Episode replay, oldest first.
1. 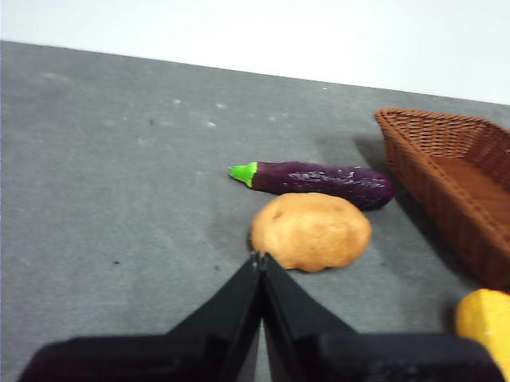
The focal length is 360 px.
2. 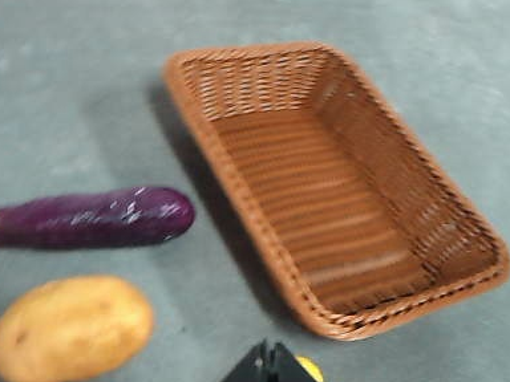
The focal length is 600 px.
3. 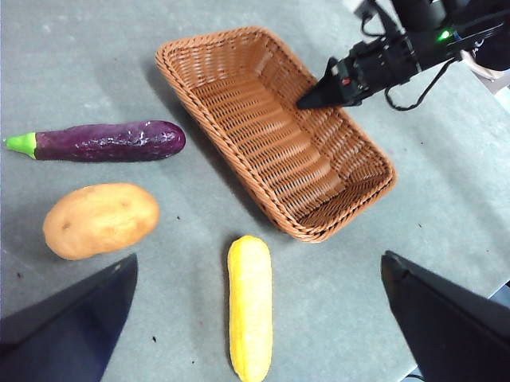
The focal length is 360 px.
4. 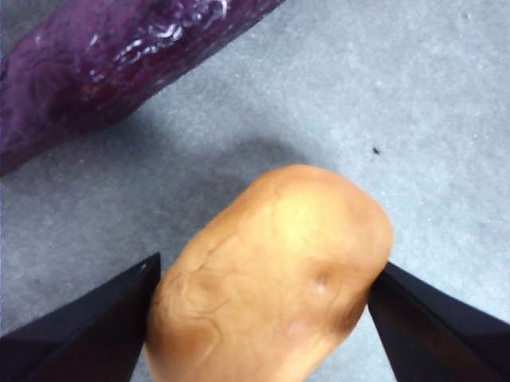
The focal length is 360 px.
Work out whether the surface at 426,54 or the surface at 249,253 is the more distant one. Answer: The surface at 426,54.
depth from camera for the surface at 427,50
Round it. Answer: 16 cm.
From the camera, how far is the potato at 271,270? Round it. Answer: 10 cm.
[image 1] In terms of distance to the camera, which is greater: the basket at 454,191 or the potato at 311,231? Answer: The basket.
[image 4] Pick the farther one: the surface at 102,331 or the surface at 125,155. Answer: The surface at 125,155.
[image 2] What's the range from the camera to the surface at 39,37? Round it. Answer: 60 cm.
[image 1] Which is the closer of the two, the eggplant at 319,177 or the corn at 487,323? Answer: The corn.
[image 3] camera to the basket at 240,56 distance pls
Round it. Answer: 52 cm.
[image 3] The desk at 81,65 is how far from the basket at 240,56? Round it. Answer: 21 cm.
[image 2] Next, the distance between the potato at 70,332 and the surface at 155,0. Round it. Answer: 46 cm.
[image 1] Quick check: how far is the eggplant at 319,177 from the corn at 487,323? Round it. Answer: 18 cm.
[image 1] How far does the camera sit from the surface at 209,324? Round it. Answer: 8 cm.
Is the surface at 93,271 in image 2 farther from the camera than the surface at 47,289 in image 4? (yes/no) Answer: Yes.
